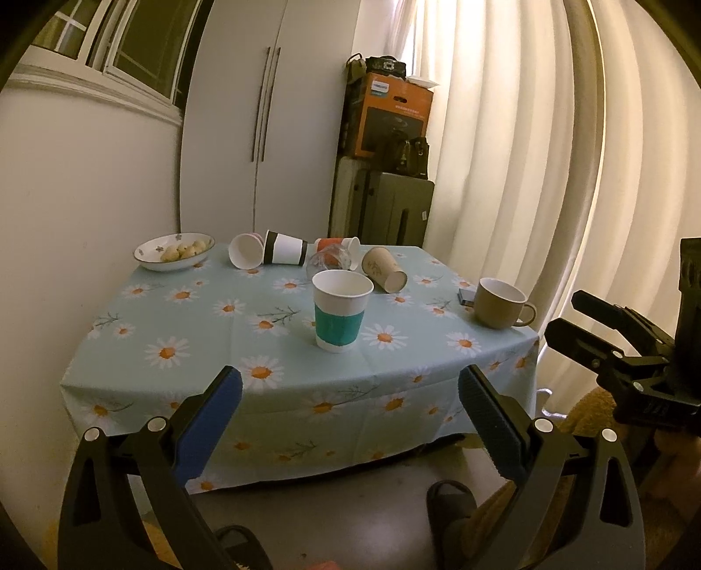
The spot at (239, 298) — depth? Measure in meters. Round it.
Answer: It's roughly 0.43 meters from the lens.
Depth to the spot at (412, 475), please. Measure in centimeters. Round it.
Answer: Depth: 56 centimeters.
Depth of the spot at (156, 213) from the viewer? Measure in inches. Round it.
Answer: I'd estimate 43 inches.
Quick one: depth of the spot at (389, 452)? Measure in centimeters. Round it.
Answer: That's 44 centimeters.
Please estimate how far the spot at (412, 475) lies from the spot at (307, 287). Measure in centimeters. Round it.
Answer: That's roughly 53 centimeters.
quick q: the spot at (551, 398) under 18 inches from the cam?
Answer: no
